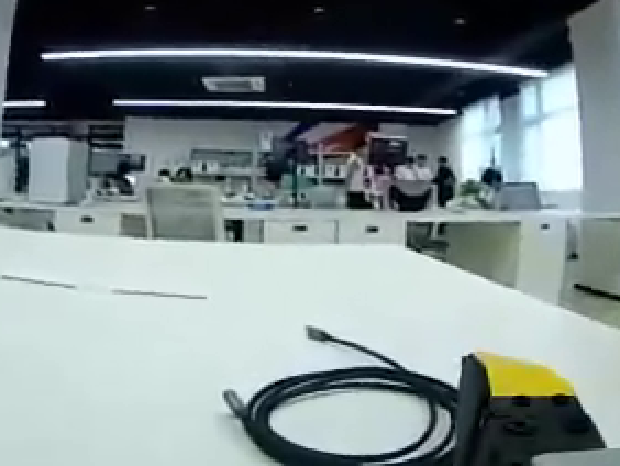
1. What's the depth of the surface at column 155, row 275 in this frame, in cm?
69.4
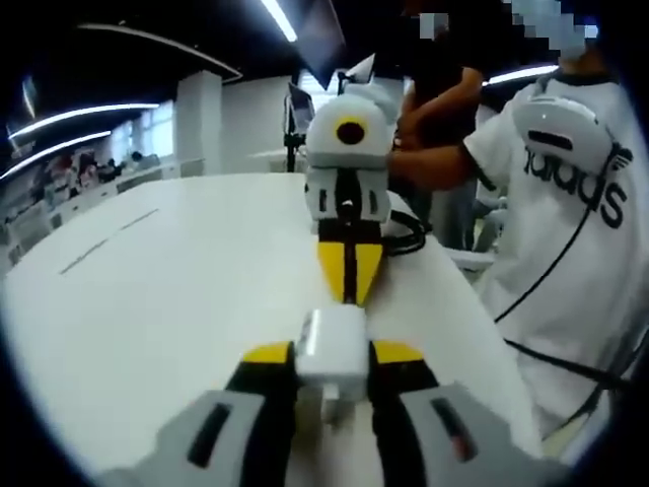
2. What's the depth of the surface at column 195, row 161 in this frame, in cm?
344.5
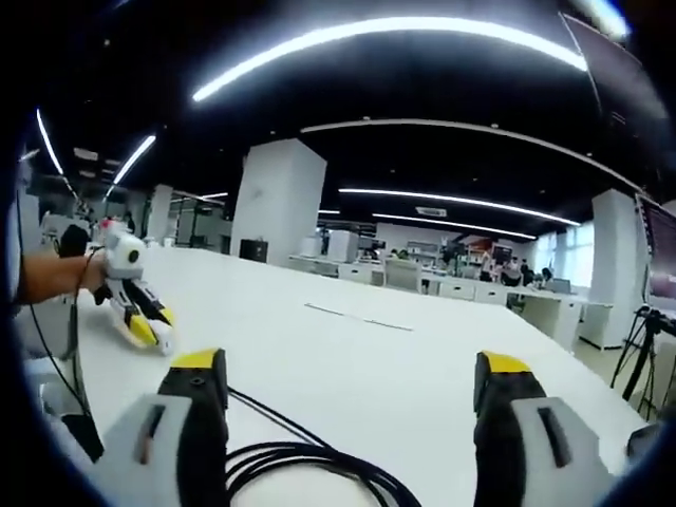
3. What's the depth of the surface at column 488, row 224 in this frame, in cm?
477.0
